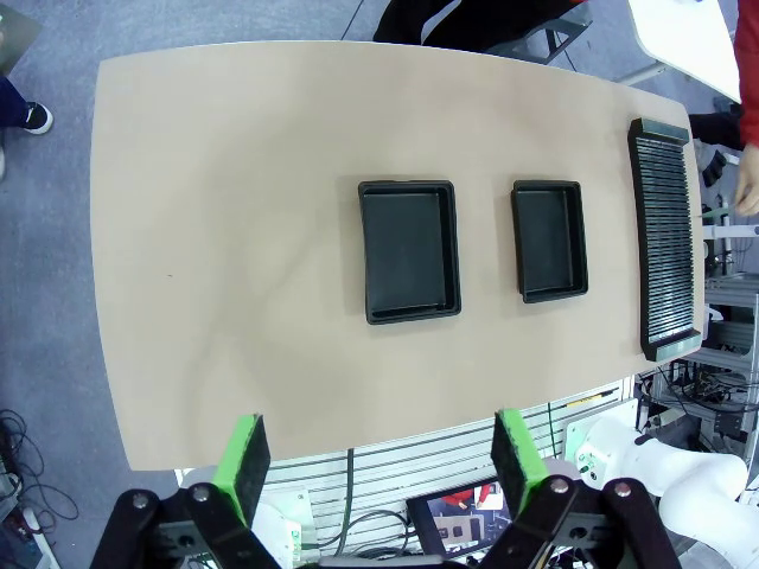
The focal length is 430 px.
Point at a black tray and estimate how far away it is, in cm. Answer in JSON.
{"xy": [409, 216], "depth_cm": 59.9}
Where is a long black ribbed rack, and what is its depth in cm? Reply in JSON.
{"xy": [665, 237], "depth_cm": 73.1}
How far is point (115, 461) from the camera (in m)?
1.30
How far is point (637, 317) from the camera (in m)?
0.75
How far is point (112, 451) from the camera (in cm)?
129.3
